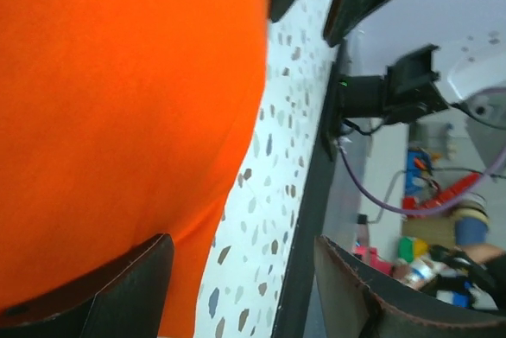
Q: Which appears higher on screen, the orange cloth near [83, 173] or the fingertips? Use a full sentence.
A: In the image, the orange cloth near [83, 173] appears higher than the fingertips.
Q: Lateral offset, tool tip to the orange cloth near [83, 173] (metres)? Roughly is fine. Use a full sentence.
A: The lateral offset of the orange cloth near [83, 173] from the gripper fingertips is 0.04 m left.
